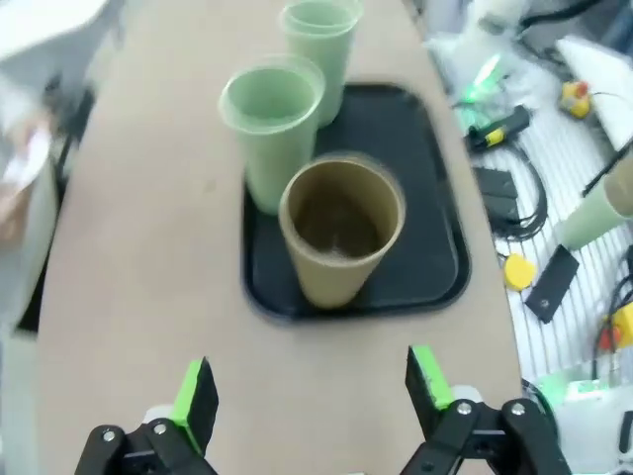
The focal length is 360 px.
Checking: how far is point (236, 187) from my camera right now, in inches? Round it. 17in
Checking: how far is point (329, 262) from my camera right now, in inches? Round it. 9in
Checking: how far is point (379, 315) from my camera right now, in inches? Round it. 15in
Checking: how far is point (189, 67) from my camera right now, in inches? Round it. 21in
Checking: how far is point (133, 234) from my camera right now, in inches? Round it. 16in
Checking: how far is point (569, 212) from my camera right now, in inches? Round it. 24in
